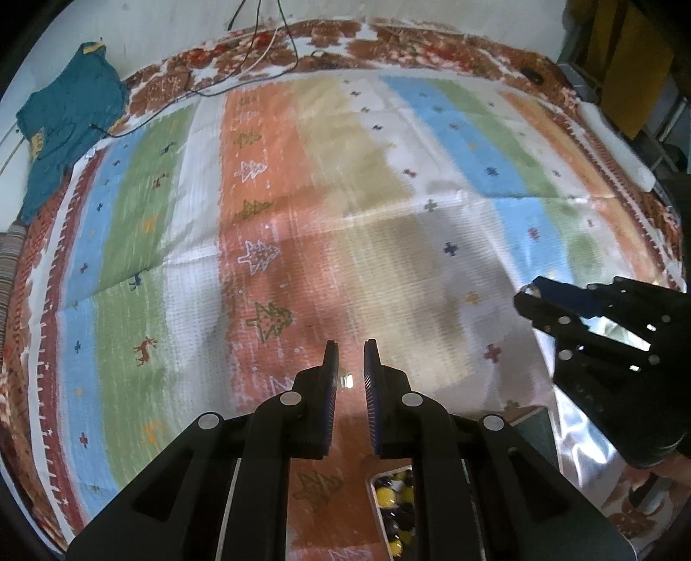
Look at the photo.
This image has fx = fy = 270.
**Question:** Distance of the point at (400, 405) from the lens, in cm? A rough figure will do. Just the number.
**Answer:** 7

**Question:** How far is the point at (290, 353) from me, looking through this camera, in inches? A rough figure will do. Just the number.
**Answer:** 8

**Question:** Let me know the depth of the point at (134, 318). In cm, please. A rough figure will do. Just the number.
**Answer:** 21

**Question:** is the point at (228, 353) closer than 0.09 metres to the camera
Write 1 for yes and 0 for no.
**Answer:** 0

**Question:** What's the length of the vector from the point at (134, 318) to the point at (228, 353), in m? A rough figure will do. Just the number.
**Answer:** 0.12

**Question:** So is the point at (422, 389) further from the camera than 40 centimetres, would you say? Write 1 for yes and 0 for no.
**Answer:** 0

